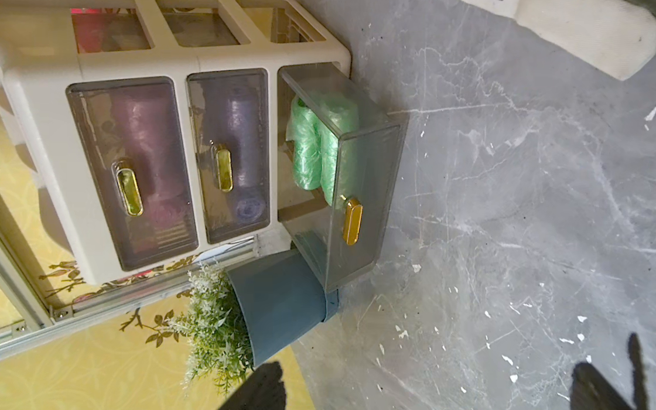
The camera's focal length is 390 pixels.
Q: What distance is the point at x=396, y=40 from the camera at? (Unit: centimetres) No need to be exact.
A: About 33 cm.
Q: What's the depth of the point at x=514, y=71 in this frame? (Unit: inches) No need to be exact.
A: It's roughly 9 in from the lens.
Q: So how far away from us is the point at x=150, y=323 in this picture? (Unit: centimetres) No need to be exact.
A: Looks like 102 cm.
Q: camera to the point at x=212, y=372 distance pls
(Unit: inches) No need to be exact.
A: I'd say 23 in.
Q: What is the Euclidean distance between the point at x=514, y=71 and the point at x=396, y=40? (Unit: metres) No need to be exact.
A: I get 0.13 m.
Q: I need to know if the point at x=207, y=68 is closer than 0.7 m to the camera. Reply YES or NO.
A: YES.
